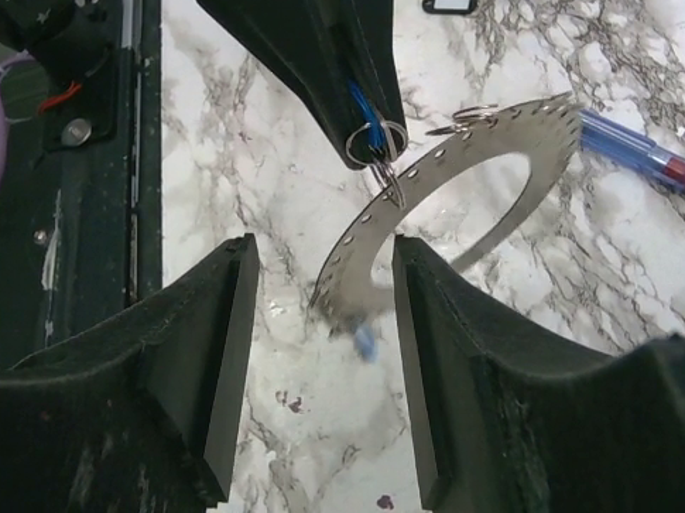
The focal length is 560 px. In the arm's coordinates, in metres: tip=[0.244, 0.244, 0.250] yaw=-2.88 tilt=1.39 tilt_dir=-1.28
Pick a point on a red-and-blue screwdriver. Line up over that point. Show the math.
Red-and-blue screwdriver: pixel (605, 137)
Spot straight below the gripper: (403, 390)
Error right in the image: about 0.152 m
Error up in the image: about 0.156 m
Image right, in the arm's axes = (cos(yaw), sin(yaw)) = (cos(-2.88), sin(-2.88)) = (-0.966, -0.259)
Image up, in the arm's axes = (-sin(yaw), cos(yaw)) = (0.259, -0.966)
Move = error right * image right + error up * image up = 0.152 * (-0.966, -0.259) + 0.156 * (0.259, -0.966) = (-0.106, -0.190) m
Target = tip + move = (0.244, 0.244) + (-0.106, -0.190) = (0.138, 0.054) m
Distance to move = sqrt((-0.106)^2 + (-0.190)^2) = 0.218 m
Lined up already (within 0.02 m)? 0.218 >= 0.02, so no
